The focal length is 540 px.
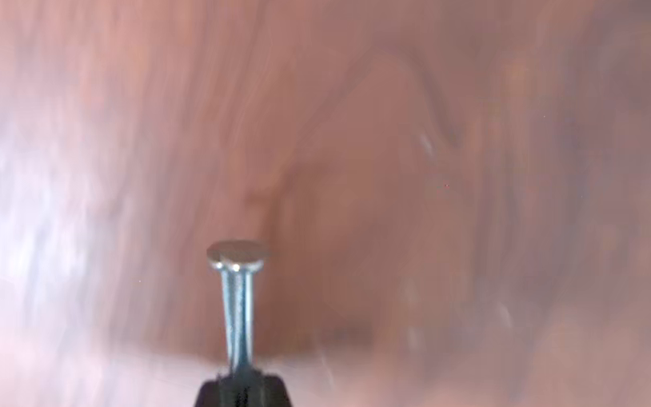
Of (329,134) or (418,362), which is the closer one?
(329,134)

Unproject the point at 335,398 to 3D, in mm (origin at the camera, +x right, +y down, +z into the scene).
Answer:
(1, 34, 113)

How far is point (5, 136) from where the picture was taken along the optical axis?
0.081 m

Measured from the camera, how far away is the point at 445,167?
97 millimetres

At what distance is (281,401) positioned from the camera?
9.3 cm

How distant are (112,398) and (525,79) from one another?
9.2cm

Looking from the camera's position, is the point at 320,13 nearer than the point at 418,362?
Yes

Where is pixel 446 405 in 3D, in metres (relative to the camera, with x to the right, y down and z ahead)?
(0.022, 0.035, 0.118)

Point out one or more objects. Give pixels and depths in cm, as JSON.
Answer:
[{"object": "single nail", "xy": [237, 300], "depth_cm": 9.4}]

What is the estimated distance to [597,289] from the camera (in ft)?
0.369

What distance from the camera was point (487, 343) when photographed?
0.113 metres

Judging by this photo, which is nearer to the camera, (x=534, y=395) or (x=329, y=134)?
(x=329, y=134)

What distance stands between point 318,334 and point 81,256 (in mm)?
45

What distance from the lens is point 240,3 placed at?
0.260 ft

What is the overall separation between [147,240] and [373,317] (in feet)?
0.143

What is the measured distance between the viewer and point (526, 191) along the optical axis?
0.101 m

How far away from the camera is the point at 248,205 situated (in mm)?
93
